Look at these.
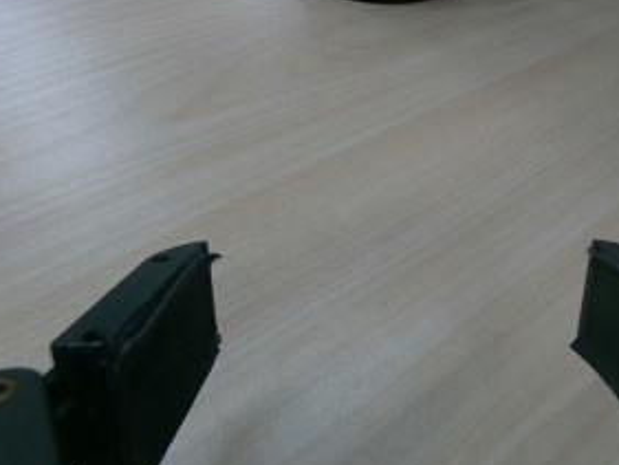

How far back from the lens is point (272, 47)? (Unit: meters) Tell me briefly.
It's roughly 0.229m from the lens.
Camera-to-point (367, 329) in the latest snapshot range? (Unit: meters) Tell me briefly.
About 0.132m from the camera.
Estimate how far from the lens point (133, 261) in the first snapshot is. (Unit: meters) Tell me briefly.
Estimated at 0.150m.
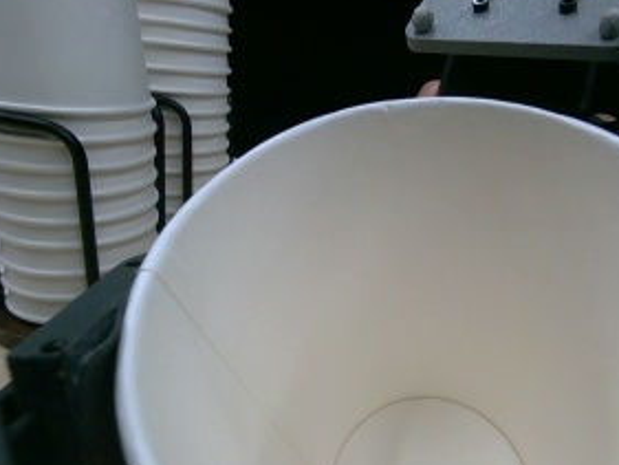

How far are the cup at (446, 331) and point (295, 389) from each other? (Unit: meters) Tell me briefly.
0.037m
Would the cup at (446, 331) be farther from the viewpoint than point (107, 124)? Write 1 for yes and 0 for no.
0
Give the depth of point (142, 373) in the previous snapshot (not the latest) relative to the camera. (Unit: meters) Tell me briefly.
I'd estimate 0.069m.
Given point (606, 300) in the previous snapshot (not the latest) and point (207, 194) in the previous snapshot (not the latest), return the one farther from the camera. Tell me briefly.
It would be point (207, 194) in the previous snapshot (not the latest).
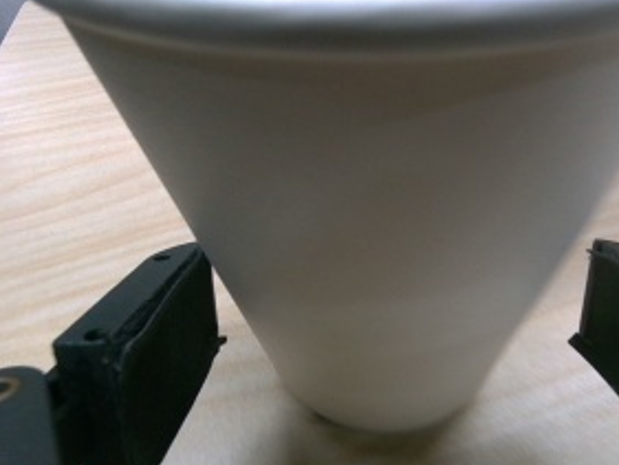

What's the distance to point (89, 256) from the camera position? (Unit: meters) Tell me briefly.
The camera is 0.166m from point (89, 256).
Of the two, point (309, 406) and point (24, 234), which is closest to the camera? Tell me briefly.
Point (309, 406), I think.
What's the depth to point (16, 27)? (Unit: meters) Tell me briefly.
Roughly 0.309m.
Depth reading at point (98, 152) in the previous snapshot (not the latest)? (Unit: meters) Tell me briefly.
0.253m.
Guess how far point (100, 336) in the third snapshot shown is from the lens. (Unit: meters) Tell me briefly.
0.068m from the camera.
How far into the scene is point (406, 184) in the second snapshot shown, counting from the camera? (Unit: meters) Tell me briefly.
Depth: 0.099m.
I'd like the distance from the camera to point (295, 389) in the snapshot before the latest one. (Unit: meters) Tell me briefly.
Somewhere near 0.105m.
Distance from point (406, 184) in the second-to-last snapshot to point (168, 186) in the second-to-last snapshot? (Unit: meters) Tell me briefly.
Somewhere around 0.274m.
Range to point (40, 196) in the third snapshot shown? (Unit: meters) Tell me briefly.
I'd say 0.190m.
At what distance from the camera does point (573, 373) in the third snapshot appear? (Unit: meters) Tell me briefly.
The depth is 0.122m.
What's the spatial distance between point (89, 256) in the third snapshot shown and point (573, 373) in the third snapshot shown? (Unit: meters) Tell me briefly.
My estimate is 0.153m.
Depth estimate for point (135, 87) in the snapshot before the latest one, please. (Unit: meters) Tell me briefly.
That's 0.264m.
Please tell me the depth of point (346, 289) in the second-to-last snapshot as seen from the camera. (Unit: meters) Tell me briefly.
Close to 0.106m.
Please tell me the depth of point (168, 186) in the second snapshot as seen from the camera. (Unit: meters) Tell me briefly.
It's about 0.345m away.
